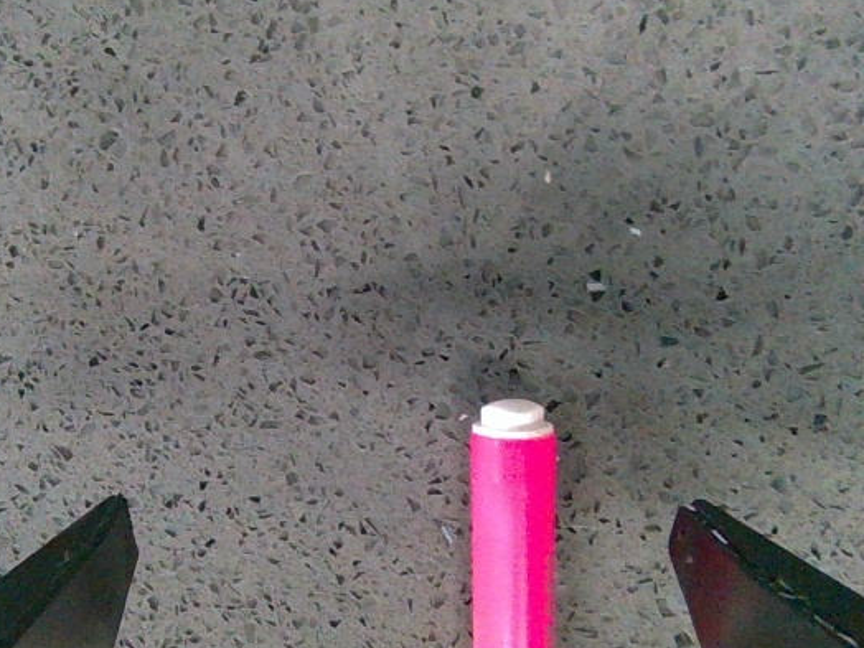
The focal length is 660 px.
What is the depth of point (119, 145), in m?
0.142
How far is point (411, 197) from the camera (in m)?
0.131
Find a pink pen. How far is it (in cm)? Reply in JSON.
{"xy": [513, 441], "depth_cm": 11.7}
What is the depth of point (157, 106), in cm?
14.0
